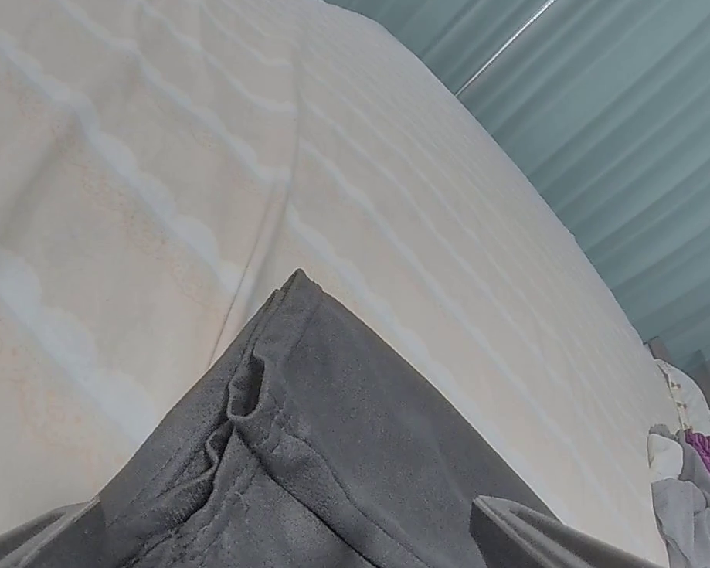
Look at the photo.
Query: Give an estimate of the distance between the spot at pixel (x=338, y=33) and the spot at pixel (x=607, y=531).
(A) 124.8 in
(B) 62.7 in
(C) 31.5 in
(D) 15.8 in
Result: C
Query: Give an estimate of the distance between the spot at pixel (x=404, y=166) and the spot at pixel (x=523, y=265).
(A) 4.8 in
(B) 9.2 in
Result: B
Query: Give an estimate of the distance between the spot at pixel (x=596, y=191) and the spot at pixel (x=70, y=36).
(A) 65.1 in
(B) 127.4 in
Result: A
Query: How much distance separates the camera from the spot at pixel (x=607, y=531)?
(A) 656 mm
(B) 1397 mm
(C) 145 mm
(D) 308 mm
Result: D
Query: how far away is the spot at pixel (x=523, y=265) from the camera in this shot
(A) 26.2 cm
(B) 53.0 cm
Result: B
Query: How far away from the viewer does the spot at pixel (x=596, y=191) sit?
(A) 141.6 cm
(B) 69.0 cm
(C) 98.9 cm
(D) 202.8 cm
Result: A
